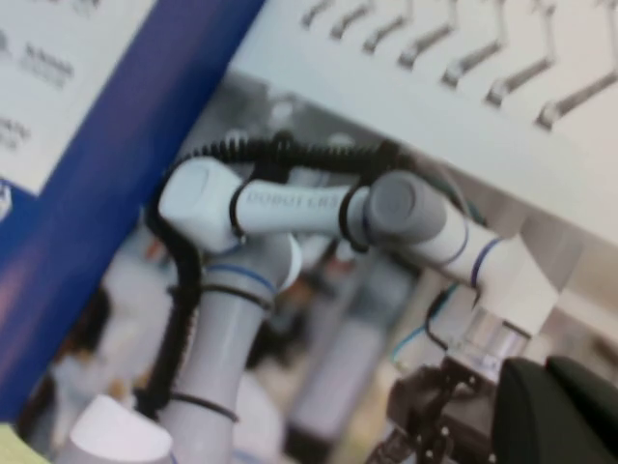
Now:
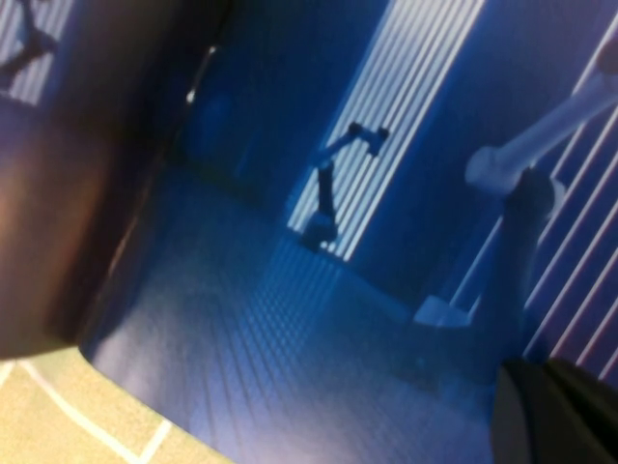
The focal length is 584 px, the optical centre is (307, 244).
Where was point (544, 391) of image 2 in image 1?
on the gripper
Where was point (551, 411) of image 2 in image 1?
on the gripper
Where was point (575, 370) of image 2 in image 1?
on the gripper
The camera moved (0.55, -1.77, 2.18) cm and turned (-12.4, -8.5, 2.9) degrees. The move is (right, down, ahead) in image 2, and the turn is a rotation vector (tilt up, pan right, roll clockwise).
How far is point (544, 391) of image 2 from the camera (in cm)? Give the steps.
Match in image 1: it moves with the camera, so can't triangulate
Depth by eye: about 9.9 cm
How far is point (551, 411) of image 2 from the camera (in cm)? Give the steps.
Match in image 1: it moves with the camera, so can't triangulate
Depth by eye: about 9.3 cm
